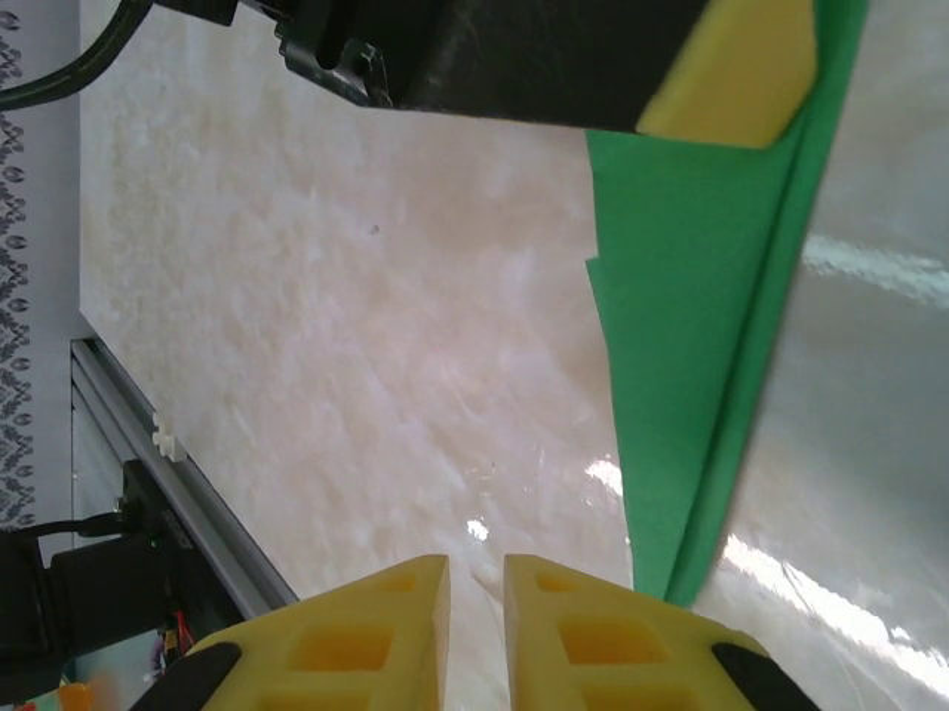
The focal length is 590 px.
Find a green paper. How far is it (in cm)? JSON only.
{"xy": [700, 222], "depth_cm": 12.4}
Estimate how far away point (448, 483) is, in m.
0.188
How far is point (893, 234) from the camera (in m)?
0.101
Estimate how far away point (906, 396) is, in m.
0.101
